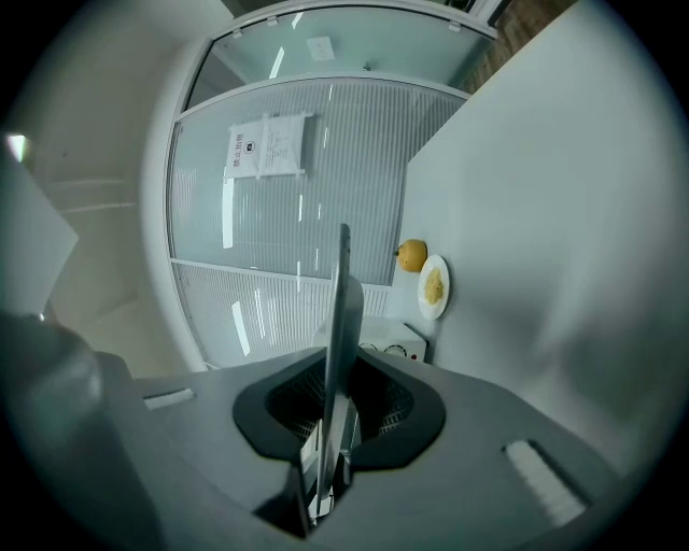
The photo places the spot at (259, 302) at a depth of 35.9 inches.
Comparing how far the spot at (488, 349) and the spot at (295, 363) are from the camera, the nearer is the spot at (295, 363).
The estimated distance from the spot at (240, 217) to the spot at (488, 349) is 41.5 inches.
The spot at (436, 347) lies at roughly 12.0 inches from the camera.
The spot at (240, 217) lies at roughly 30.4 inches from the camera.
The segment joining the spot at (202, 302) and the spot at (259, 302) has a length of 22.4 inches.
